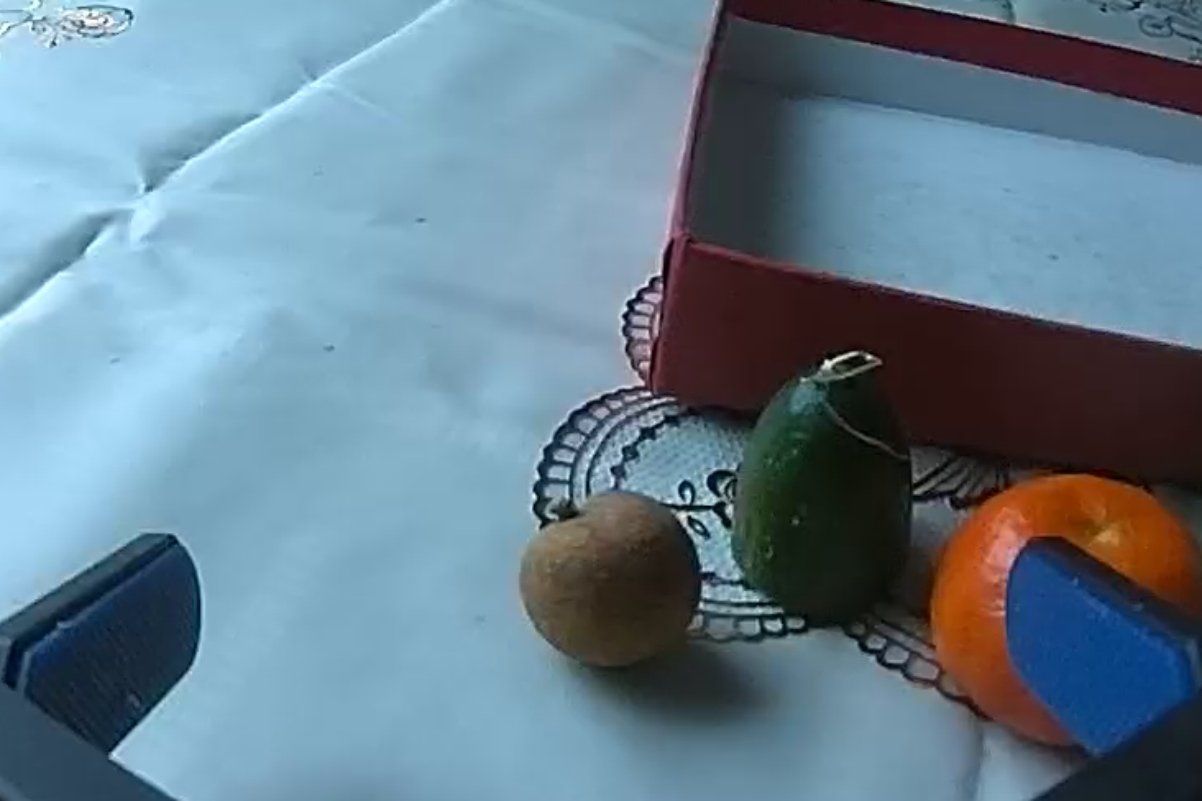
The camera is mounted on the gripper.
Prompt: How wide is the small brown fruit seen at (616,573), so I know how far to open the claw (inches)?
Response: 1.0 inches.

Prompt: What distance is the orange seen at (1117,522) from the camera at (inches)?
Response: 6.8 inches.

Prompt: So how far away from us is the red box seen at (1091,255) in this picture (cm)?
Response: 31.1 centimeters.

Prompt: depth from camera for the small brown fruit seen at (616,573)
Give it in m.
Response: 0.173 meters.

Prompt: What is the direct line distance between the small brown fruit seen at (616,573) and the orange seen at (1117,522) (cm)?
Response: 7.7 centimeters.

